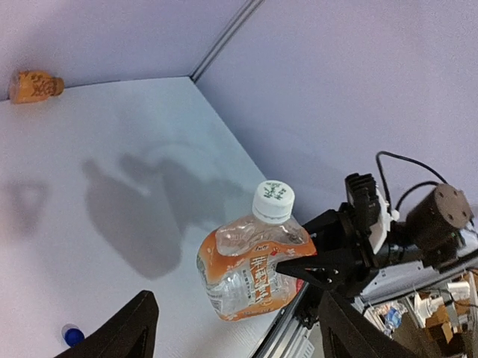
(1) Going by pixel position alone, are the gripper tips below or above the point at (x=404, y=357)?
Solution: above
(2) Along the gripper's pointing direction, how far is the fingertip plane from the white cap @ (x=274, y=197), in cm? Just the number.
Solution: 9.7
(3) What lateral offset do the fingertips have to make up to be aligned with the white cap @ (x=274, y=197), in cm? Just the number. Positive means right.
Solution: 2.6
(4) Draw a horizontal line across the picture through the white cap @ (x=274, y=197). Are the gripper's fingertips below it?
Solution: yes
